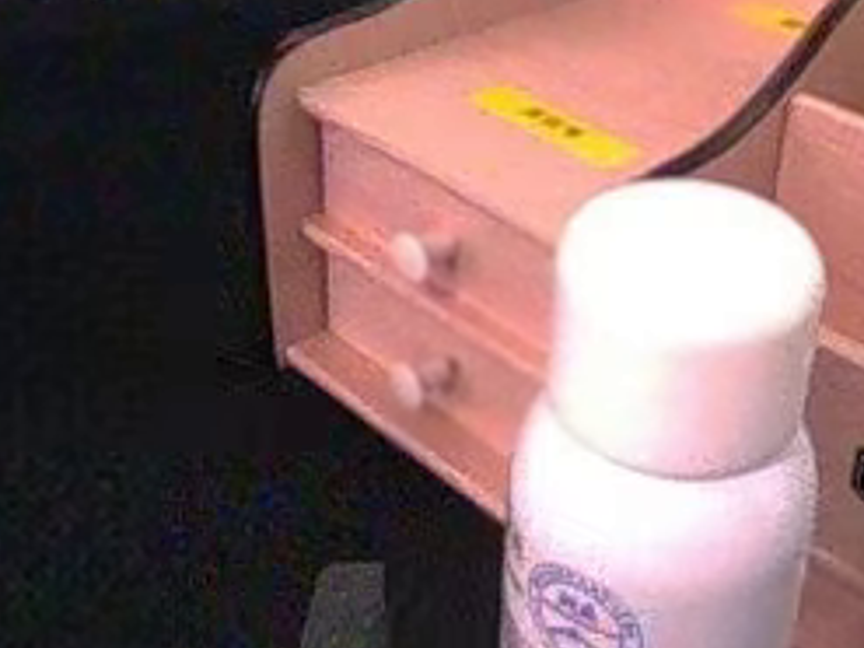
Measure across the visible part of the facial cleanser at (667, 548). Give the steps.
True size ≈ 4.1 cm
Edges: (509, 536), (805, 559)
Size in pixels = √((805 − 509)² + (559 − 536)²) = 297 px
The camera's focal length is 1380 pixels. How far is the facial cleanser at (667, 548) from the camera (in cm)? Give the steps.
Depth = focal length × true size / size in pixels = 1380 × 4.1 / 297 = 19.1 cm
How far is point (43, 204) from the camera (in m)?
0.455
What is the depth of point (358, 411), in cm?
36.8
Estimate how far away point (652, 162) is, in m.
0.332
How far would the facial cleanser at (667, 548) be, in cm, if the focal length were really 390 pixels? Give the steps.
Depth = focal length × true size / size in pixels = 390 × 4.1 / 297 = 5.4 cm
